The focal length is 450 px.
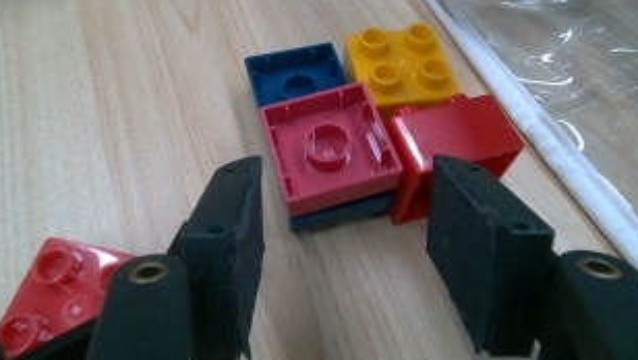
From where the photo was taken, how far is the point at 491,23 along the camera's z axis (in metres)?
0.184

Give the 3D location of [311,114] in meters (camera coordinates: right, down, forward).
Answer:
(-0.002, -0.019, 0.132)

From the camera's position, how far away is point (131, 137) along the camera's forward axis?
0.499 ft

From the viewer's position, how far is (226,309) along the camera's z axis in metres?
0.072

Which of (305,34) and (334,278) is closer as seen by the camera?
(334,278)

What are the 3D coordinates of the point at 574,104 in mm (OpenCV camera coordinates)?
(94, -28, 165)

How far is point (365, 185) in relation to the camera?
0.118 metres

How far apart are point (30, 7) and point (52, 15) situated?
12 millimetres

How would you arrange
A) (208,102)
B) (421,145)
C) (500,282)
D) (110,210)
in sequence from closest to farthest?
(500,282) → (421,145) → (110,210) → (208,102)

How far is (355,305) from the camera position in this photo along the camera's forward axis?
0.127 metres

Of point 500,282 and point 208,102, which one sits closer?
point 500,282

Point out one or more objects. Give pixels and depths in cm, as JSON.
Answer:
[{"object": "red upside-down brick", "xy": [328, 150], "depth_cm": 12.6}, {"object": "yellow brick", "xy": [398, 61], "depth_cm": 14.7}, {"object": "blue brick", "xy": [297, 73], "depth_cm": 15.2}, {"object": "lone red brick", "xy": [59, 288], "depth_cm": 10.7}]

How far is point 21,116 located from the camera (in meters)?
0.155

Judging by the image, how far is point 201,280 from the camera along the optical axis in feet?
0.234

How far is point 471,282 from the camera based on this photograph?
3.17 inches

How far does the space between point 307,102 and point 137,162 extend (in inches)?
2.44

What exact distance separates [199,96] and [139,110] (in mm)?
22
